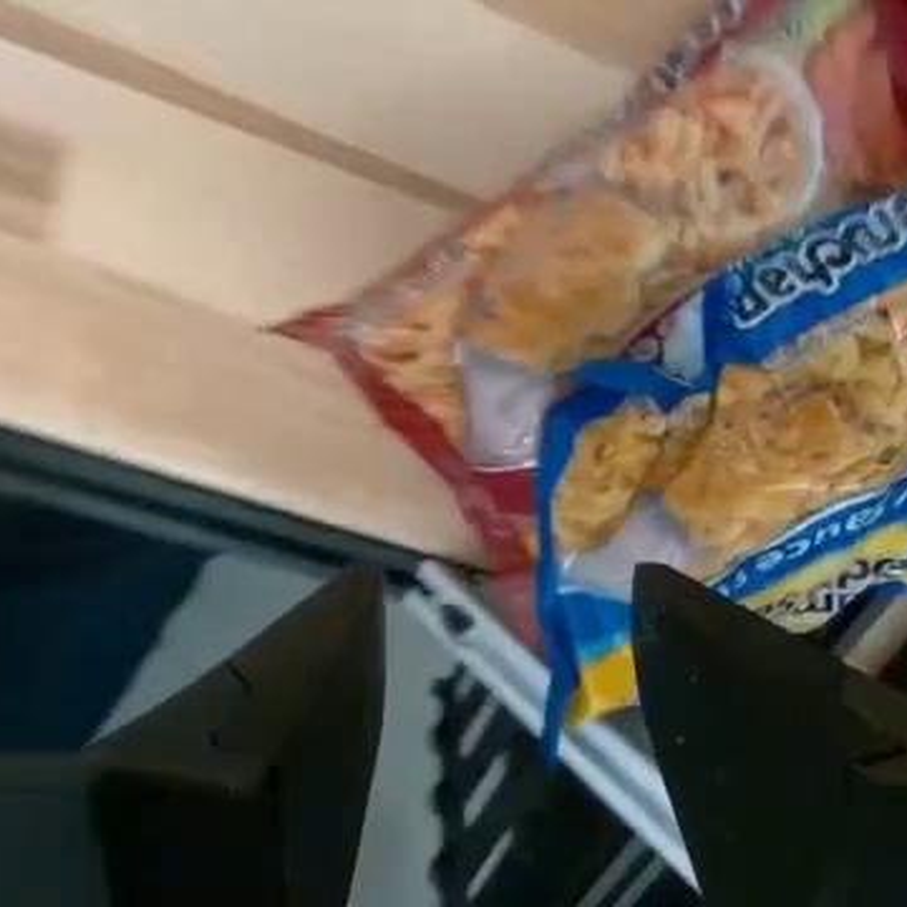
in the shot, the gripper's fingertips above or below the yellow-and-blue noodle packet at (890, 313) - Below.
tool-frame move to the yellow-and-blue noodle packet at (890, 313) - Right: 8.3 centimetres, then up: 2.5 centimetres, then forward: 7.0 centimetres.
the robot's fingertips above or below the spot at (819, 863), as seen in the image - Above.
